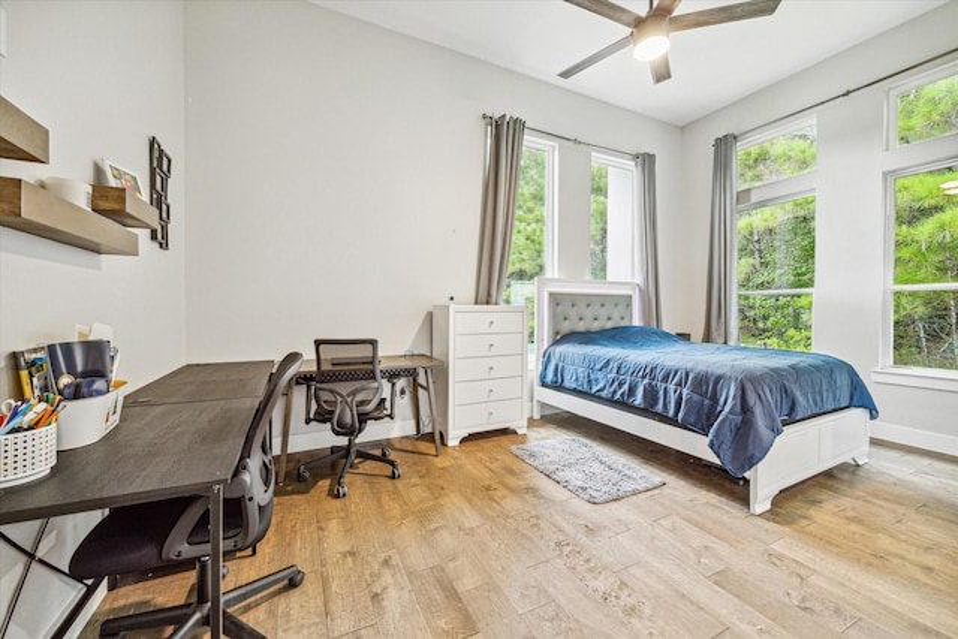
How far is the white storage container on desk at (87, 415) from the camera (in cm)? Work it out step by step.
Opposite edges: (125, 380), (59, 450)
Physical size ≈ 25.3 cm
Size in the image = √((125 − 59)² + (450 − 380)²) = 96 px
Focal length ≈ 400 px
Depth = focal length × physical size ÷ size in the image = 400 × 25.3 ÷ 96 = 105.4 cm
